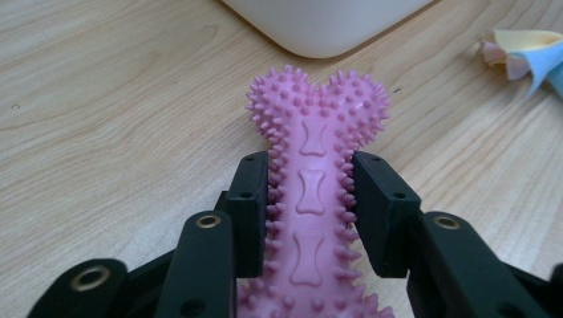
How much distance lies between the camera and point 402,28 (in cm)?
19.6

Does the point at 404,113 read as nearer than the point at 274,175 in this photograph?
No

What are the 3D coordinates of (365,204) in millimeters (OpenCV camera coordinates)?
(25, 14, 86)

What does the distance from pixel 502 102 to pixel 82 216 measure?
0.740 feet

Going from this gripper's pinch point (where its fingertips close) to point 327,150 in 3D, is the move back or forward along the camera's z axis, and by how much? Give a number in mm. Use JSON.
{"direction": "back", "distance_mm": 17}

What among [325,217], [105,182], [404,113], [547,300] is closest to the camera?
[547,300]

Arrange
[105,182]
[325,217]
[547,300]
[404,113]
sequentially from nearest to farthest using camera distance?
[547,300], [325,217], [105,182], [404,113]

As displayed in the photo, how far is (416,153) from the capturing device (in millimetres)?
147

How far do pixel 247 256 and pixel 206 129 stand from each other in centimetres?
9.0

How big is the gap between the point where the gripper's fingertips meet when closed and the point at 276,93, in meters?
0.036

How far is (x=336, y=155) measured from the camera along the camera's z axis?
0.315 ft

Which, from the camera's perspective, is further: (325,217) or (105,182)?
(105,182)

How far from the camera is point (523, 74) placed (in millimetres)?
164

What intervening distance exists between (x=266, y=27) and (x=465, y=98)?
0.402ft

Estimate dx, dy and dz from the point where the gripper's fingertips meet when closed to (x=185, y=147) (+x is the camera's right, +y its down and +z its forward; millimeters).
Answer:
(-58, -13, 30)

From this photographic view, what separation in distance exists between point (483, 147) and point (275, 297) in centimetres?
13.9

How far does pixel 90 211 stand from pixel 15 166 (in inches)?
1.85

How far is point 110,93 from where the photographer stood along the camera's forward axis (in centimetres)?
15.8

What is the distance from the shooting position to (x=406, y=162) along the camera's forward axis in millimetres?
144

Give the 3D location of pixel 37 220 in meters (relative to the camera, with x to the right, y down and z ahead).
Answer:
(-0.105, 0.026, 0.123)

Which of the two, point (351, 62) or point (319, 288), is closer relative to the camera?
point (319, 288)

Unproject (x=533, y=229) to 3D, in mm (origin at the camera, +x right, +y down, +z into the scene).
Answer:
(113, 32, 128)

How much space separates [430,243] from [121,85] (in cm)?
16.9

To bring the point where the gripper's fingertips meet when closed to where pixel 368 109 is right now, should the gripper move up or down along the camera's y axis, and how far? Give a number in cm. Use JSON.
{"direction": "up", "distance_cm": 2.7}

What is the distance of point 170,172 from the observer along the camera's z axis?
0.136 meters

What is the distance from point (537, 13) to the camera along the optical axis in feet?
0.685

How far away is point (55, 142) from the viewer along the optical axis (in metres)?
0.142
